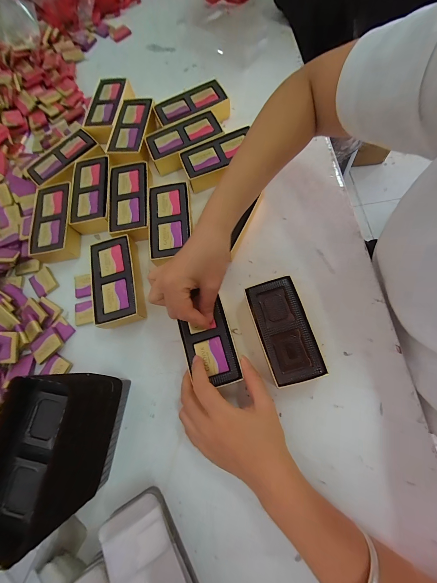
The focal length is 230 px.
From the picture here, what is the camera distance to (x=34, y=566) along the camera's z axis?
0.206 metres

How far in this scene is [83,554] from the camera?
9.65 inches

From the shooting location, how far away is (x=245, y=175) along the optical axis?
0.282 meters

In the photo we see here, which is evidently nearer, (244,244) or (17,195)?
(244,244)

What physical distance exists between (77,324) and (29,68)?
1.773 feet

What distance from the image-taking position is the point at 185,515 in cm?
24.5

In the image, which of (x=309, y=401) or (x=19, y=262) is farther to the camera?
(x=19, y=262)

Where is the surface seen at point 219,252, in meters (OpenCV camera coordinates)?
(0.001, -0.041, 0.247)

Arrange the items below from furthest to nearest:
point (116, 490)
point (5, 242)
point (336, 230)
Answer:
point (5, 242) > point (336, 230) > point (116, 490)

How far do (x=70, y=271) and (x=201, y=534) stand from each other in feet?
1.176

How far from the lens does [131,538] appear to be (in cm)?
21.1

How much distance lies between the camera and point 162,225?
0.316 m

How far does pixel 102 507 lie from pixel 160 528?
0.084 meters

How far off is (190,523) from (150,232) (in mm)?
335

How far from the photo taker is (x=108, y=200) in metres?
0.339

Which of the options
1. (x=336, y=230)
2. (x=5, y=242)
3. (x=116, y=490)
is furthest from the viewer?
(x=5, y=242)

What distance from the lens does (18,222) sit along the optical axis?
0.361m

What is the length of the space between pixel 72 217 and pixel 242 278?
25.7 centimetres

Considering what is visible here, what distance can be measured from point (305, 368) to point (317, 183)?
0.858 feet

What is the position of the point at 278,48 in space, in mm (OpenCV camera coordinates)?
(109, -438, 422)

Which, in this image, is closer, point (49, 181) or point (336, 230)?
point (336, 230)

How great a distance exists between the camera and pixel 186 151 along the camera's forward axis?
13.65 inches

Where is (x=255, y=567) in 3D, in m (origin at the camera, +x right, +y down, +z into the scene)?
(0.037, 0.270, 0.229)
